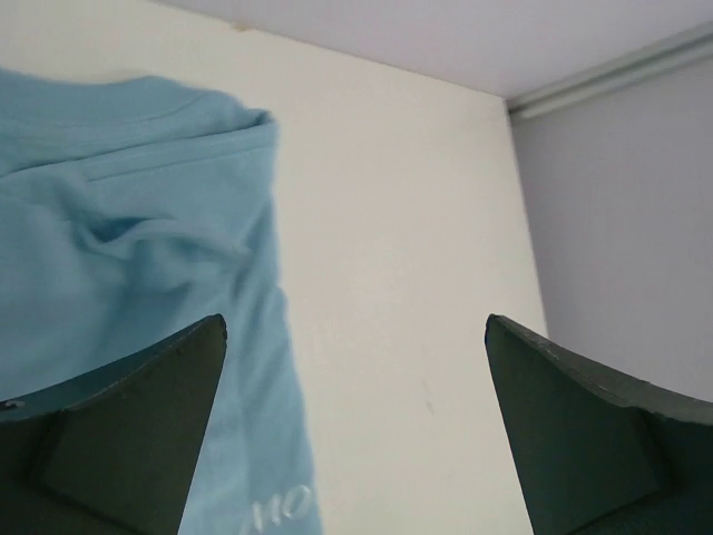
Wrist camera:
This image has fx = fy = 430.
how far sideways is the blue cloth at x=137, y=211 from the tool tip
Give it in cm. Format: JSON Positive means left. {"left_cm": 9.6}
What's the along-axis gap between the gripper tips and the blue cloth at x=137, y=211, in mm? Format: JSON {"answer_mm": 63}
